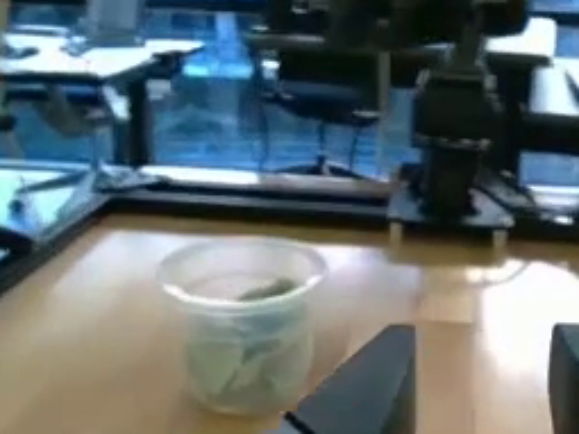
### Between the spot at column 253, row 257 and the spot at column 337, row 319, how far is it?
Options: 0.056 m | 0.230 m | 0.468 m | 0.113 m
0.113 m

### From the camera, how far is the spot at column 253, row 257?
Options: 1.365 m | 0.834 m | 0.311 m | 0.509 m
0.509 m

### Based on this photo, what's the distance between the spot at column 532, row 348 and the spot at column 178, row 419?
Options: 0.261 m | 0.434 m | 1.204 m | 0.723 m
0.261 m

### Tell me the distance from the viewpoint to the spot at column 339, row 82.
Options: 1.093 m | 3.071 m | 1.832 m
1.093 m

